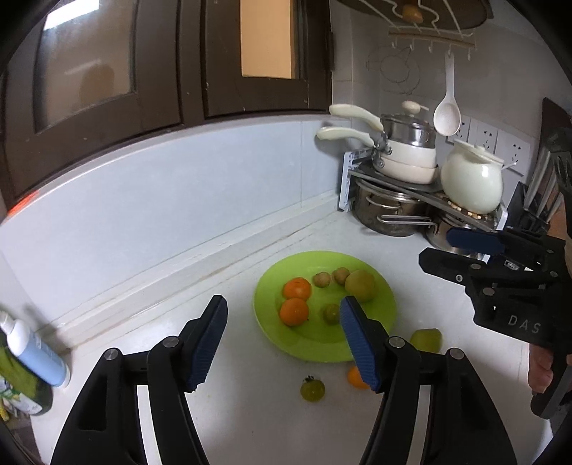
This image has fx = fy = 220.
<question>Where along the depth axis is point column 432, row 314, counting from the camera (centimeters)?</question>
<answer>I'd estimate 29.2 centimeters.</answer>
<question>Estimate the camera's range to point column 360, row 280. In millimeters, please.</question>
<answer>307 millimeters from the camera.</answer>
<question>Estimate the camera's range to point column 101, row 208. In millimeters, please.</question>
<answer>219 millimeters, roughly.</answer>
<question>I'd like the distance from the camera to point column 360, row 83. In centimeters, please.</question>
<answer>The camera is 42.5 centimeters from point column 360, row 83.</answer>
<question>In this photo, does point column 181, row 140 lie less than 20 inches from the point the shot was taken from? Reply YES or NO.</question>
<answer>YES</answer>
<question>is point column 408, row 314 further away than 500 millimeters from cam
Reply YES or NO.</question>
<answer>NO</answer>
